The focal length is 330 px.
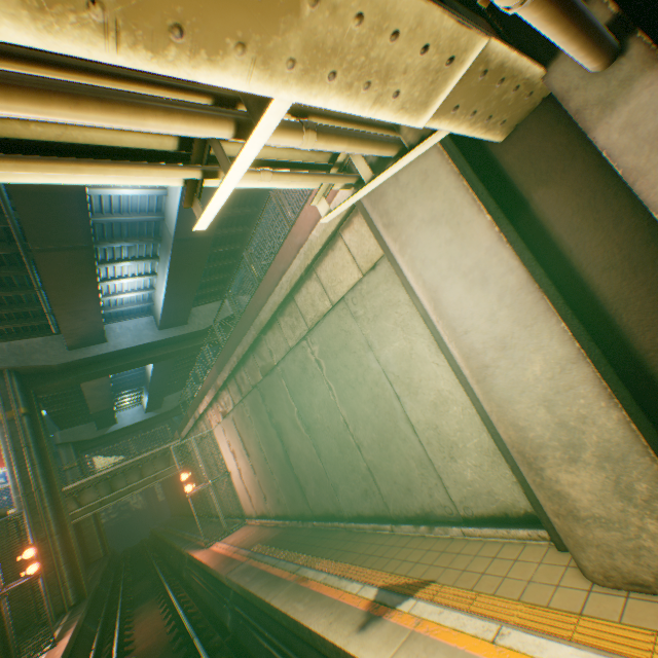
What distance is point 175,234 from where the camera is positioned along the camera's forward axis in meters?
16.3

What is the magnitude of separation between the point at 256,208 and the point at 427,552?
1913 cm

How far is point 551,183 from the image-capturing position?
3.30m

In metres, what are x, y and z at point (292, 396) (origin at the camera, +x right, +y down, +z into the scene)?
(-1.07, 1.98, 9.66)

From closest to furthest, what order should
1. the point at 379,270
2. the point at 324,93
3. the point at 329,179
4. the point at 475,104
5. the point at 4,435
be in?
the point at 324,93, the point at 475,104, the point at 329,179, the point at 379,270, the point at 4,435

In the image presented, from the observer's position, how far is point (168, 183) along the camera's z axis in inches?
135

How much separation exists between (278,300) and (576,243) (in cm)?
651

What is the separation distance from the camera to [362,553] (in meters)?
6.93

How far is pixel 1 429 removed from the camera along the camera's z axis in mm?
18656

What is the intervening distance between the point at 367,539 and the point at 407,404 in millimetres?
3645

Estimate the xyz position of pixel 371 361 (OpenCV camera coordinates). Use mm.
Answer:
(866, 657, 6676)

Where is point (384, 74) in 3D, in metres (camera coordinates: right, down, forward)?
(0.34, -1.60, 2.06)

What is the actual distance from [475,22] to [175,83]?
285cm

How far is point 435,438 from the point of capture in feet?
19.2

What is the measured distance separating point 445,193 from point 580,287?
171 centimetres

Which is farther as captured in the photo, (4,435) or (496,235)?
(4,435)

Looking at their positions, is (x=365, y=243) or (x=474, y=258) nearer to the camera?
(x=474, y=258)

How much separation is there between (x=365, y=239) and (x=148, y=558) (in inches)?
1343

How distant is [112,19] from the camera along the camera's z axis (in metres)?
1.27

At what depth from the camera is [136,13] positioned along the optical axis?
1286 mm

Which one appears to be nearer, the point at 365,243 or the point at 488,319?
the point at 488,319

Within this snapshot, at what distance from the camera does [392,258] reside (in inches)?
206

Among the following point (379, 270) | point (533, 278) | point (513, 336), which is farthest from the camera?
point (379, 270)
